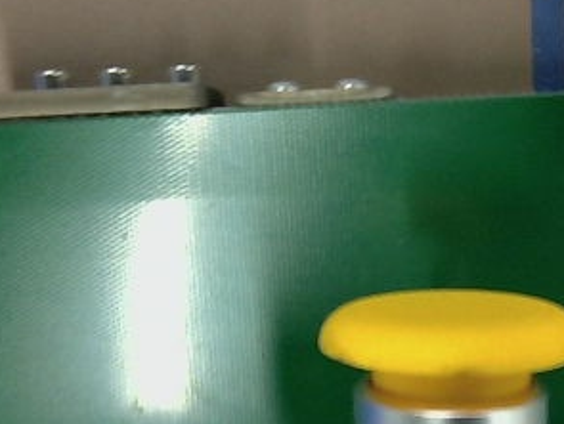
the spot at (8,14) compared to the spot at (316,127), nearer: spot at (316,127)
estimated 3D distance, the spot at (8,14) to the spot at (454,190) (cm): 14.8
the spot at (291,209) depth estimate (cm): 19.0
